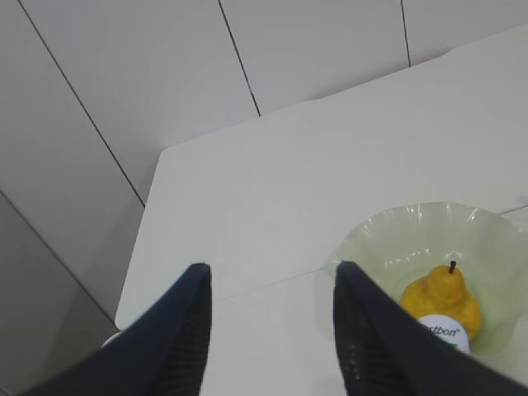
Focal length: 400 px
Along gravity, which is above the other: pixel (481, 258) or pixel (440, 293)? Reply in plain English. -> It's pixel (440, 293).
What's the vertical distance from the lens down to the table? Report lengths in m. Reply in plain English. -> It's 0.408 m up.
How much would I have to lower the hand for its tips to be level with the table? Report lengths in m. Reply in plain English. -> The tips are 0.319 m up.
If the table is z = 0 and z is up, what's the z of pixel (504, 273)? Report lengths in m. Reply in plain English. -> It's 0.022 m up.
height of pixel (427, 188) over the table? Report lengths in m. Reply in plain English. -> Its height is 0.000 m.
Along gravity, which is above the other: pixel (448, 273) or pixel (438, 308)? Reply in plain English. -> It's pixel (448, 273).
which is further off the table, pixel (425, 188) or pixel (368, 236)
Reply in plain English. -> It's pixel (368, 236).
